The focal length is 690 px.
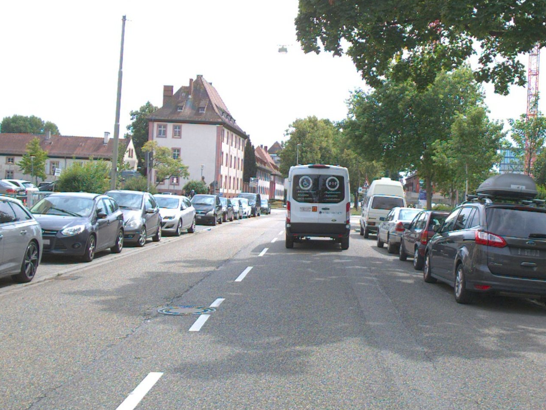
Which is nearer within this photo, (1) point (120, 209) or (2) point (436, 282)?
(2) point (436, 282)

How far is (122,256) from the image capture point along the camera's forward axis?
18128 mm

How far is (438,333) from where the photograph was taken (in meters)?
8.04

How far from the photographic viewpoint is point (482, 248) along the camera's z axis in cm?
1055

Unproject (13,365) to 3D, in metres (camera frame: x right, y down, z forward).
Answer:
(-2.35, 1.39, 6.47)

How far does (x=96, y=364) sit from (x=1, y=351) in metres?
1.11

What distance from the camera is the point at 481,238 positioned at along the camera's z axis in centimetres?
1064

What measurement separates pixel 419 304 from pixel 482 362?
3.76 meters

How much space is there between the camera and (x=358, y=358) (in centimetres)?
667

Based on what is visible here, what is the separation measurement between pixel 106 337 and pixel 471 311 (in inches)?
209

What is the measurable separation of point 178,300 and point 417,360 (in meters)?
4.70

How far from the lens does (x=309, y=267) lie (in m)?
15.6

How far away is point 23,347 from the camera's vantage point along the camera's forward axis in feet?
23.9

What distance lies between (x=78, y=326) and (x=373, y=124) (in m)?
35.5

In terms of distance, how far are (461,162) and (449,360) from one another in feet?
86.8

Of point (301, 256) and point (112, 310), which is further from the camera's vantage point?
point (301, 256)

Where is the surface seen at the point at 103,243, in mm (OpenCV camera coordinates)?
(-4081, 879, 17070)

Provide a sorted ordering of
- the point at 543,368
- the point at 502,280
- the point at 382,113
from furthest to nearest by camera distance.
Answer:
1. the point at 382,113
2. the point at 502,280
3. the point at 543,368

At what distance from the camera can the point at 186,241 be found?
24223mm

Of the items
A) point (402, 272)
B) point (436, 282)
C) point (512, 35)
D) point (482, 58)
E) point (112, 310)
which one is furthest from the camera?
point (482, 58)

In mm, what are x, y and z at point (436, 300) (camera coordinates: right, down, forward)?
(2635, 1469, 11005)

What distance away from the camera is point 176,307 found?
31.9ft

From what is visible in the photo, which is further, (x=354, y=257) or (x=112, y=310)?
(x=354, y=257)
